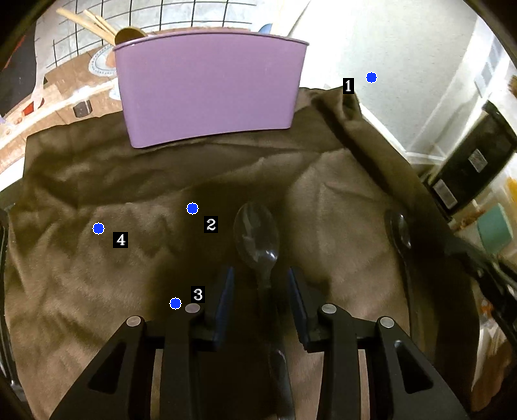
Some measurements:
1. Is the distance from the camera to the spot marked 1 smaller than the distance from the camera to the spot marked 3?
nope
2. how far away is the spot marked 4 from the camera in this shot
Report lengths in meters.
about 0.117m
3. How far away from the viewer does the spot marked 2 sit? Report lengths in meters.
about 0.144m
